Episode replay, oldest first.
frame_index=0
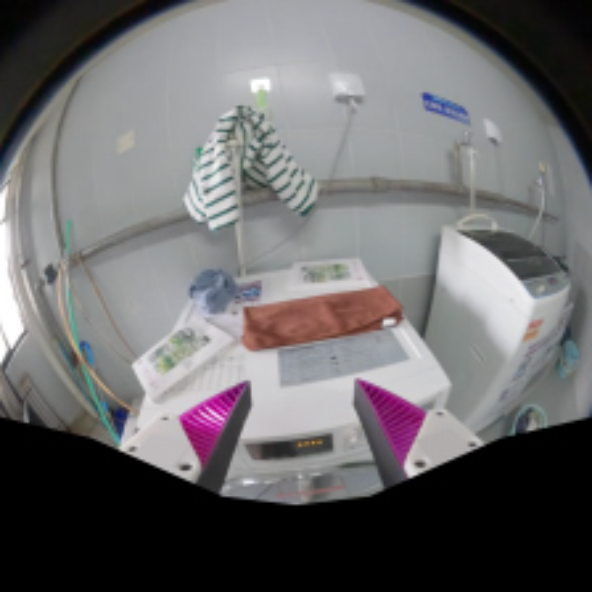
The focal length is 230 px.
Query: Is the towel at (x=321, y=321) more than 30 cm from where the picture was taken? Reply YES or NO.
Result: YES
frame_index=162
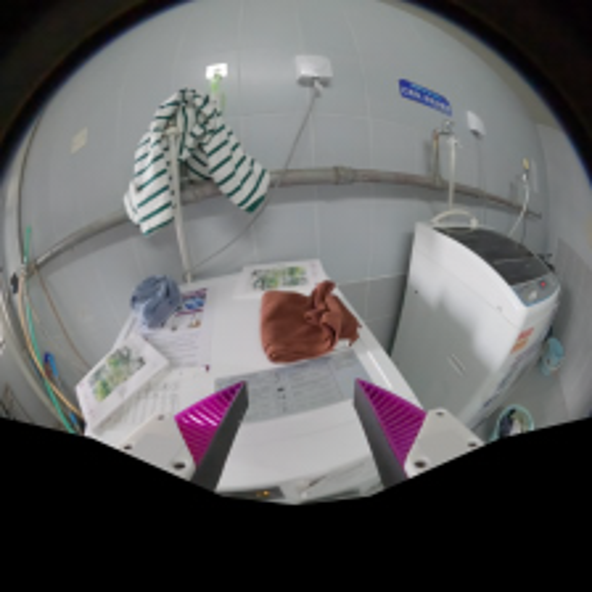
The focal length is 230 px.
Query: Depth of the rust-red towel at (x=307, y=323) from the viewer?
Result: approximately 42.8 cm
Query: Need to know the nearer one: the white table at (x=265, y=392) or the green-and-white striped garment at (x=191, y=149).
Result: the white table
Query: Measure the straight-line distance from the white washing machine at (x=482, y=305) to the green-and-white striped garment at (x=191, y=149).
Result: approximately 77.2 cm
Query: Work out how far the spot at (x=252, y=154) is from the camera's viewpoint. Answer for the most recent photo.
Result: approximately 55.5 cm
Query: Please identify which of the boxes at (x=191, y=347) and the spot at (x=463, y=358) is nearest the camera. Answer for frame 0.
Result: the boxes at (x=191, y=347)
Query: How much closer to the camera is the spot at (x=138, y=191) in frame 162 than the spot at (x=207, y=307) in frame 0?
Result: 25.6 cm
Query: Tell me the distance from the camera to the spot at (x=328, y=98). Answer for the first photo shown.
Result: approximately 54.8 cm
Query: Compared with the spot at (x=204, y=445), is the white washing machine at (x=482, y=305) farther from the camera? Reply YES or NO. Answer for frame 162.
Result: YES
